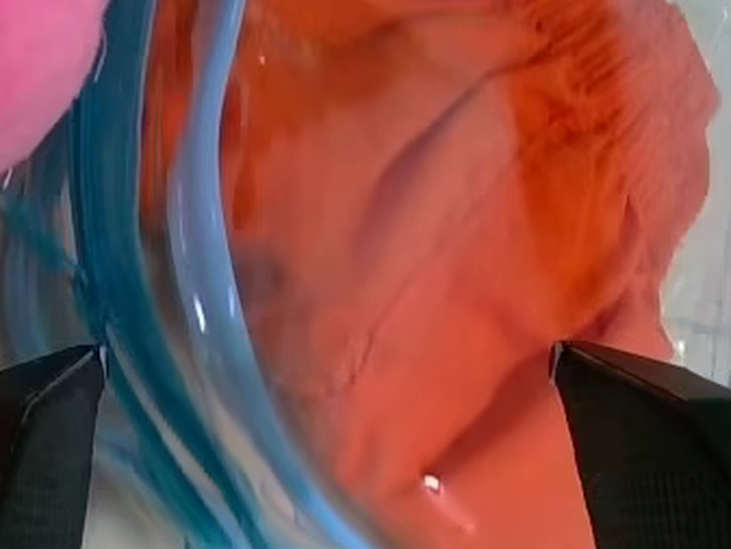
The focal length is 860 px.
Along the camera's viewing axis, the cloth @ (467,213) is 17.0 centimetres out.
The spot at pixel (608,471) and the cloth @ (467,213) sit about 8.3 centimetres from each other.
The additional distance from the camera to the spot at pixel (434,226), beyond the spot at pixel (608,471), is 6.7 centimetres.
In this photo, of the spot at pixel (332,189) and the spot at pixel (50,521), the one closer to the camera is the spot at pixel (50,521).
